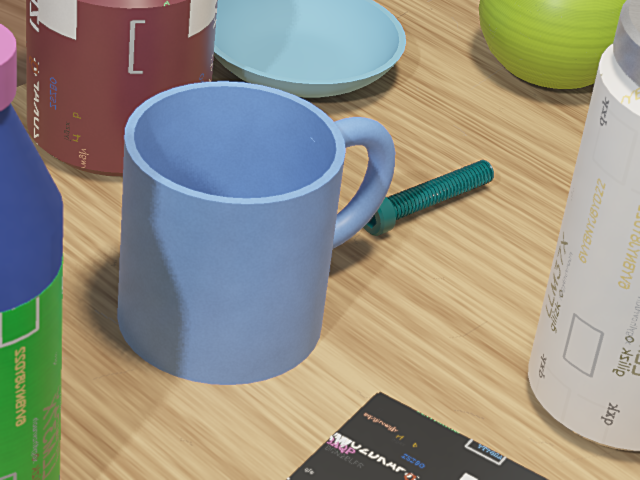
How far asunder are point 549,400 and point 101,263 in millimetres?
171

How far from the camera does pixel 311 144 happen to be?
56.5 centimetres

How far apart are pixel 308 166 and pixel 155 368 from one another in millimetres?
87

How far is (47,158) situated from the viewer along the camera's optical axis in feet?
2.139

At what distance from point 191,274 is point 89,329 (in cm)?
6.0

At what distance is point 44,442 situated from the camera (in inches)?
18.38

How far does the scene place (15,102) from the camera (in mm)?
682

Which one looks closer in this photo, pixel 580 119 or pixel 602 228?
pixel 602 228

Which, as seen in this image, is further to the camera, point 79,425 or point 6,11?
point 6,11

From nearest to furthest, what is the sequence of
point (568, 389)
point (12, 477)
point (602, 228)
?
point (12, 477) < point (602, 228) < point (568, 389)

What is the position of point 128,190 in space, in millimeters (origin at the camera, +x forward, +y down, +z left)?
(535, -16, 62)

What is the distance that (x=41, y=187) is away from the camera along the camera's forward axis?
1.394 ft

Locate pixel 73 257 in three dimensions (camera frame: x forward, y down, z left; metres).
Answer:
(0.603, 0.006, 0.090)

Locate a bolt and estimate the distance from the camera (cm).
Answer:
(428,195), 64.0 cm

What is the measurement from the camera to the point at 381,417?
50.3cm

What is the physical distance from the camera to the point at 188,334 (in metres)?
0.544

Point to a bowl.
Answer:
(307, 43)

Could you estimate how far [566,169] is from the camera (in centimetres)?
68.5

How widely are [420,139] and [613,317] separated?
19.5 cm
